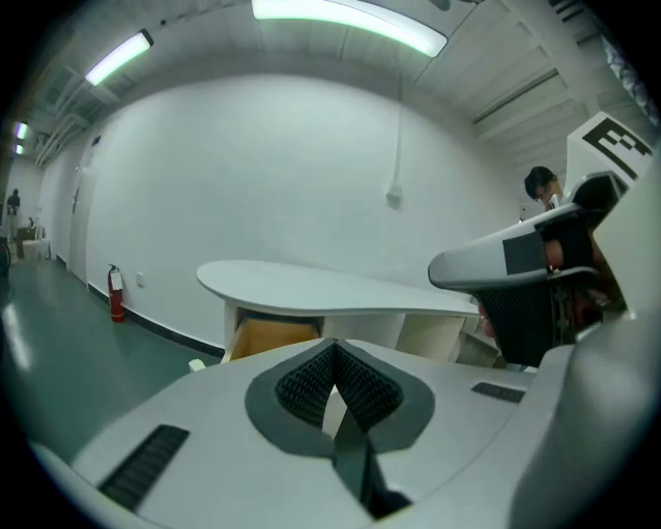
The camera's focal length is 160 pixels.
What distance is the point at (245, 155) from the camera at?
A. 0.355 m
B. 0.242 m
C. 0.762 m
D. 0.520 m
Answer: C.
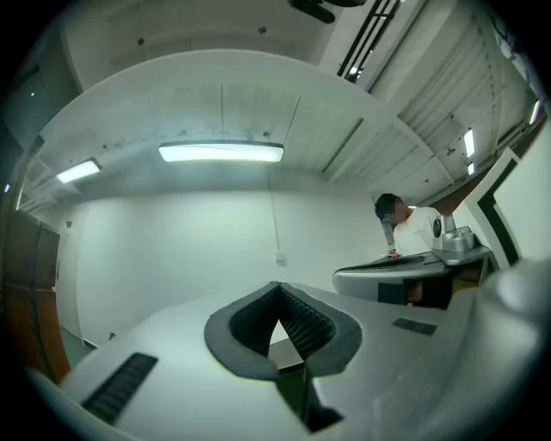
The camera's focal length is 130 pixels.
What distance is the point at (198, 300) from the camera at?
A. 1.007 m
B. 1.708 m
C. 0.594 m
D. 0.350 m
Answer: A.
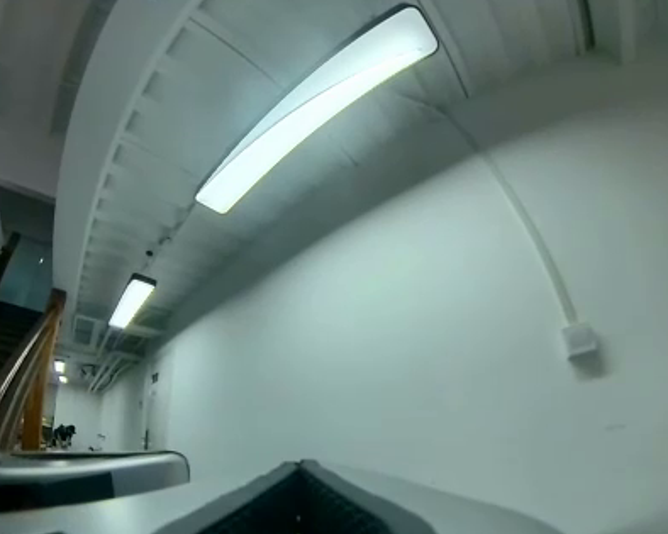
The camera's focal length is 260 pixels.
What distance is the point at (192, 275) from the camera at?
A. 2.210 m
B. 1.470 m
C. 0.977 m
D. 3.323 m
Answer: A.
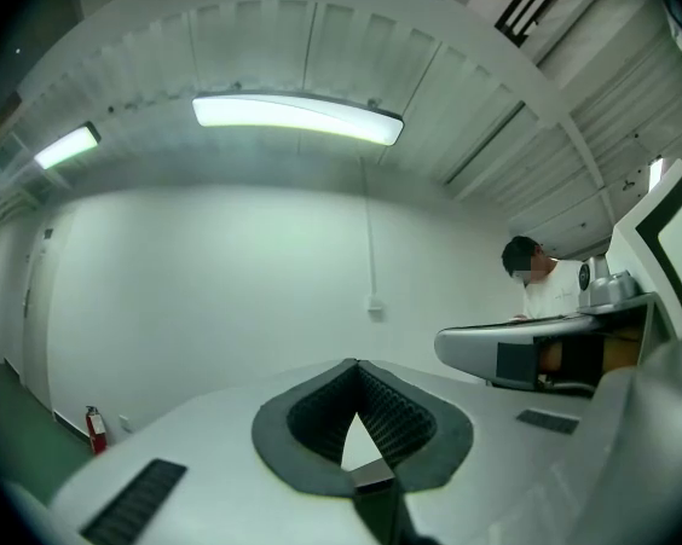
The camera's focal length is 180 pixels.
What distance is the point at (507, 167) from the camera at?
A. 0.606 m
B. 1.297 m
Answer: B.
